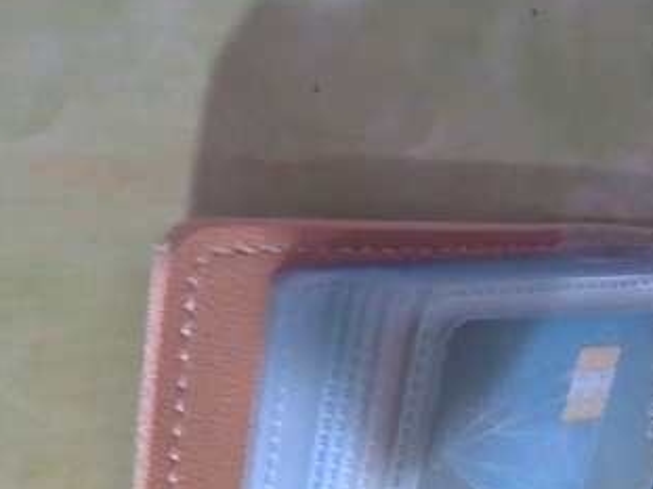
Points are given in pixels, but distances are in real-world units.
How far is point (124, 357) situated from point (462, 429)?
41mm

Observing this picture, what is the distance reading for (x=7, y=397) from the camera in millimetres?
87

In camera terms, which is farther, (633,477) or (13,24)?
(633,477)

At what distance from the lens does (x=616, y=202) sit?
0.414ft

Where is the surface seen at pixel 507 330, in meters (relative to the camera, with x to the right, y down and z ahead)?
(0.022, 0.010, 0.099)

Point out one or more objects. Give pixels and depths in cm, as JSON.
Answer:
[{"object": "card holder", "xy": [198, 450], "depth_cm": 9.7}]

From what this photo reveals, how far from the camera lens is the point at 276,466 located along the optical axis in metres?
0.101

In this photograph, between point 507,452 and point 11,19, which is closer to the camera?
point 11,19

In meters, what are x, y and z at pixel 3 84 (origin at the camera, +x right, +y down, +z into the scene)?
(-0.030, -0.015, 0.080)

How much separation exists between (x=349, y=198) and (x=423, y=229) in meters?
0.011

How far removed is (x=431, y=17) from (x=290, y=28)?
0.019 meters

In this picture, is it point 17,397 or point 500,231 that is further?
point 500,231

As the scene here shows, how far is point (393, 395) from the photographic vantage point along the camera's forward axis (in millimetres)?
94

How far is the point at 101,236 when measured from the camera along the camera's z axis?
0.288 feet

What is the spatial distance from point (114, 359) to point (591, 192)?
0.240 ft

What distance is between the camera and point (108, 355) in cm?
9.2

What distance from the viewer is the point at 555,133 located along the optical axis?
11.6cm

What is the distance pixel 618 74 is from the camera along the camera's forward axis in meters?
0.119
